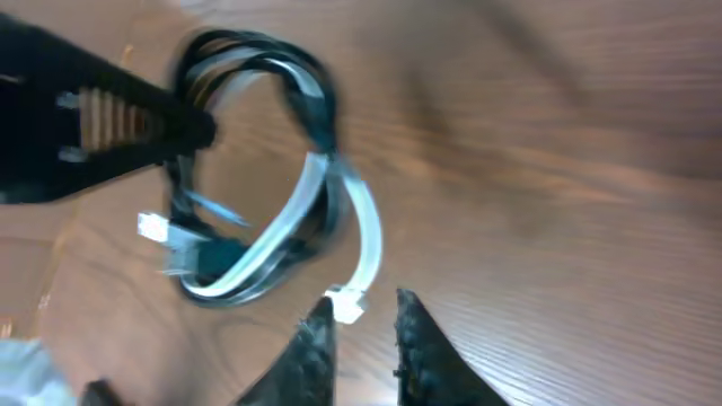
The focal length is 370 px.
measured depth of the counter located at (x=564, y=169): 0.257 metres
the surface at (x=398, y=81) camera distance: 0.361 metres
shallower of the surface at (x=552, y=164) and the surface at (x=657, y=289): The surface at (x=657, y=289)
